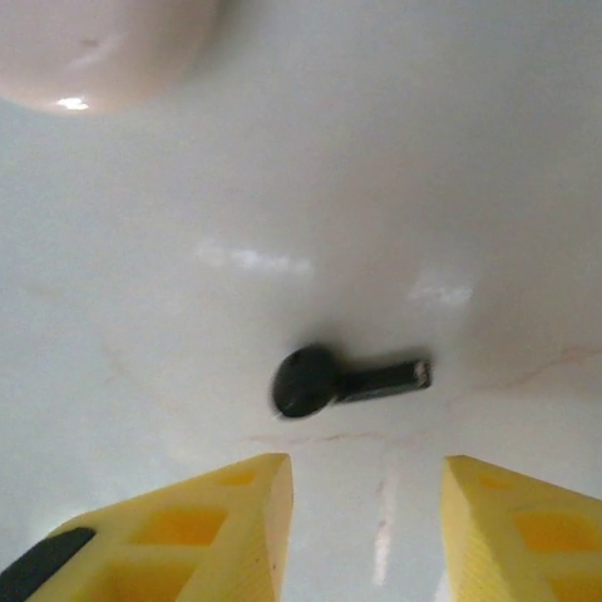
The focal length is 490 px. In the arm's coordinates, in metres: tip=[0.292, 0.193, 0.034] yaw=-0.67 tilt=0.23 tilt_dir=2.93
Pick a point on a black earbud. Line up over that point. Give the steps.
Black earbud: pixel (310, 381)
Where the gripper would land: (386, 400)
Offset right in the picture ≈ -0.014 m
Offset up in the picture ≈ 0.012 m
Picture right, in the arm's axes = (cos(yaw), sin(yaw)) = (cos(-0.67), sin(-0.67)) = (0.784, -0.621)
Picture up, in the arm's axes = (-sin(yaw), cos(yaw)) = (0.621, 0.784)
Move = offset right * picture right + offset up * picture up = -0.014 * (0.784, -0.621) + 0.012 * (0.621, 0.784) = (-0.004, 0.018) m
Target = tip + move = (0.292, 0.193) + (-0.004, 0.018) = (0.288, 0.211) m
Distance to move = sqrt((-0.004)^2 + 0.018^2) = 0.018 m
Already lined up (within 0.02 m)? 0.018 < 0.02, so yes
